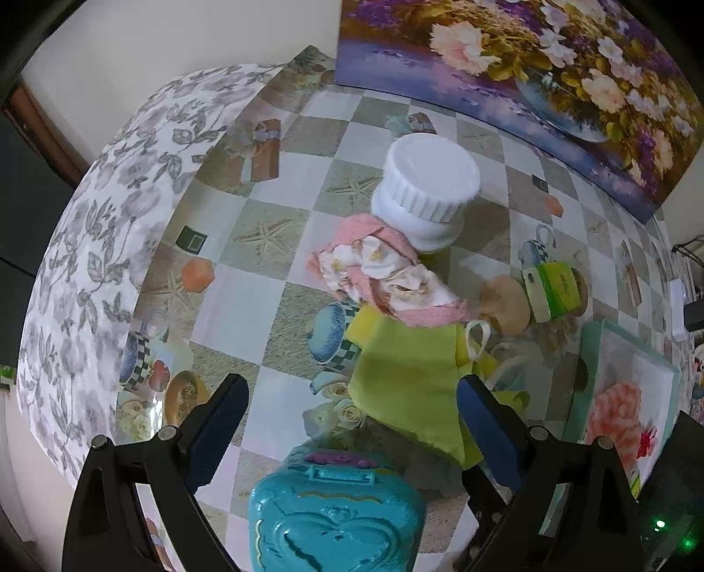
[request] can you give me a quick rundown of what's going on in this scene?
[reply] a gripper with two dark fingers is held over a table with a patterned, checkered cover. various items are spread out on it, including some crumpled fabric, a plastic container and a few small things. there's colourful artwork at the back.
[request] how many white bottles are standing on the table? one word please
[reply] one
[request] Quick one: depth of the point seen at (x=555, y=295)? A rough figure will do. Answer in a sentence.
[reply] Measured from the camera, the point seen at (x=555, y=295) is 175 millimeters away.
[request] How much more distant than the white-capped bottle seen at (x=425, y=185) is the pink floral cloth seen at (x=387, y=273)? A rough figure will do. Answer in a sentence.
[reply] The range offset of the pink floral cloth seen at (x=387, y=273) beyond the white-capped bottle seen at (x=425, y=185) is 27 millimeters.
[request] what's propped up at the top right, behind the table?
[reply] a painting of flowers
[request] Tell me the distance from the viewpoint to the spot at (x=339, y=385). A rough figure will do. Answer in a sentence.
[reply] The spot at (x=339, y=385) appears at a camera distance of 188 millimeters.
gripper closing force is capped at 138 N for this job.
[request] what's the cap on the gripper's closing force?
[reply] 138 N
